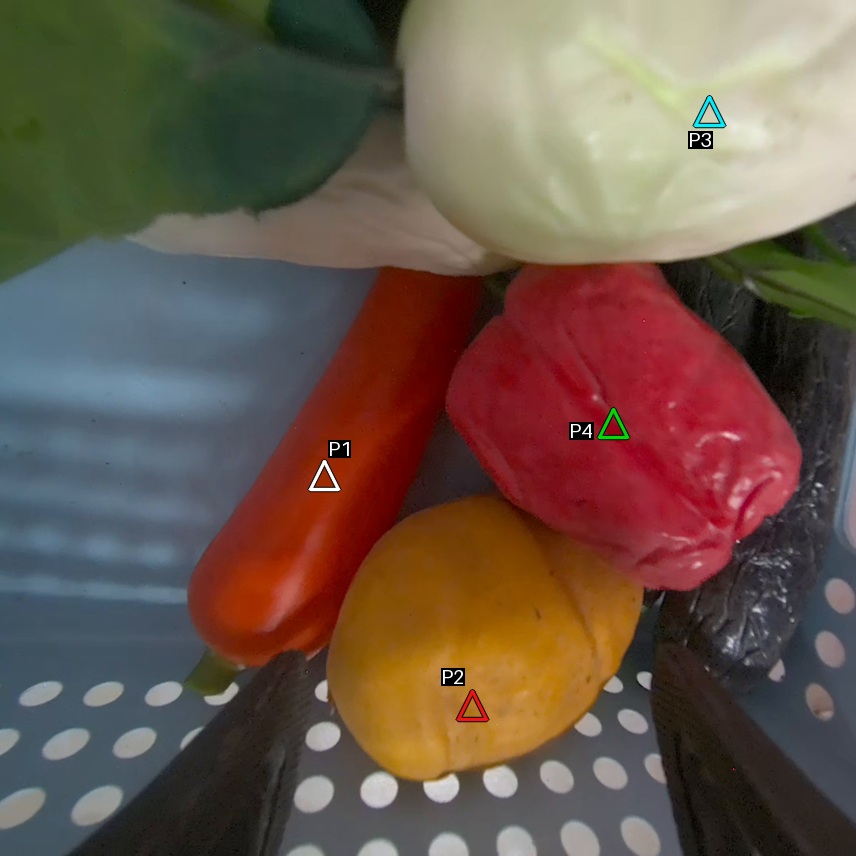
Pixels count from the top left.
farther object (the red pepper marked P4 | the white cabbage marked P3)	red pepper
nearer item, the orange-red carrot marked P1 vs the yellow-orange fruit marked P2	yellow-orange fruit
